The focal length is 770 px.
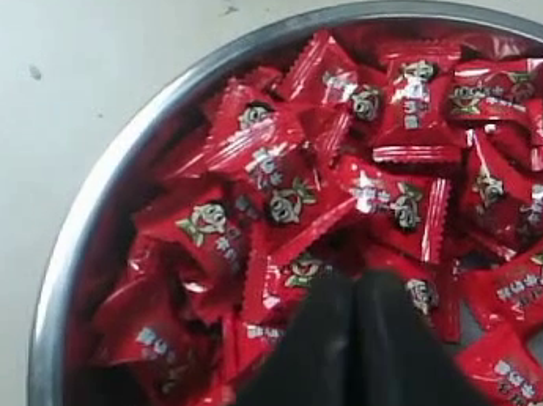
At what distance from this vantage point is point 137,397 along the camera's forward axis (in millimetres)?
242

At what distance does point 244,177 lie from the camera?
23.8cm

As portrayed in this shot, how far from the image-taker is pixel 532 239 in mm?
261

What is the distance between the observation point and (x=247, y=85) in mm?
258

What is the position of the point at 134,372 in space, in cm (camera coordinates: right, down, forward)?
(-3.9, 4.8, 23.7)

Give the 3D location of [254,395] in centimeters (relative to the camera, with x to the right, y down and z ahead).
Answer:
(-0.2, 2.0, 8.4)

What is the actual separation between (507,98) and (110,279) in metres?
0.148

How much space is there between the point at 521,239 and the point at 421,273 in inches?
1.59

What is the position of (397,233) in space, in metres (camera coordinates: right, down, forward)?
(0.040, 0.010, 0.249)

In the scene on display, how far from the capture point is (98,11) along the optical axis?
30.7cm

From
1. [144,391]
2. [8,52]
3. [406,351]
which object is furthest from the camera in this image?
[8,52]

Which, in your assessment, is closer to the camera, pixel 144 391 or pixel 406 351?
pixel 406 351

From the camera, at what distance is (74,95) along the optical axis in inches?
11.48

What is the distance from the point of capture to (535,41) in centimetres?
26.8

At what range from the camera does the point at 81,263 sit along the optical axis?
0.755ft

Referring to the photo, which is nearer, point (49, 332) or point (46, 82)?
point (49, 332)

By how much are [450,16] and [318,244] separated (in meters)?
0.097

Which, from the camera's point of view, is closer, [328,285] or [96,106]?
[328,285]

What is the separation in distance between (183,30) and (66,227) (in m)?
0.106

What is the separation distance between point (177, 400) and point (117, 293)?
36 millimetres

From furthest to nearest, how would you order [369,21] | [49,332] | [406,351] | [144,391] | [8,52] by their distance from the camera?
[8,52] > [369,21] > [144,391] > [49,332] > [406,351]

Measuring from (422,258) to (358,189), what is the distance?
3.0 cm

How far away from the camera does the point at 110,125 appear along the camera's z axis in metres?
0.287
